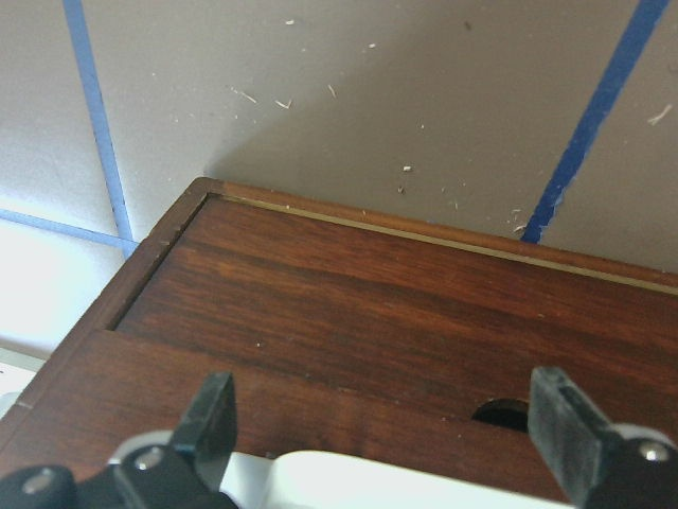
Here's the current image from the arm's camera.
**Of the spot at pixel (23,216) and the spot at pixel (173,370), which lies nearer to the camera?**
the spot at pixel (173,370)

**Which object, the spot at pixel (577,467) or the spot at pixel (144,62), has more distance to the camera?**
the spot at pixel (144,62)

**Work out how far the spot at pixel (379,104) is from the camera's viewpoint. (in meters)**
0.227 m

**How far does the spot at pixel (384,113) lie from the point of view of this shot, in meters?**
0.229 m

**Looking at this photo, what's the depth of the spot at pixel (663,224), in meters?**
0.235 m

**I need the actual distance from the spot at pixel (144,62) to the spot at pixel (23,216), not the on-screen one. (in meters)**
0.169 m

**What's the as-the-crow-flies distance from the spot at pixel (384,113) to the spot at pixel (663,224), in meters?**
0.143 m

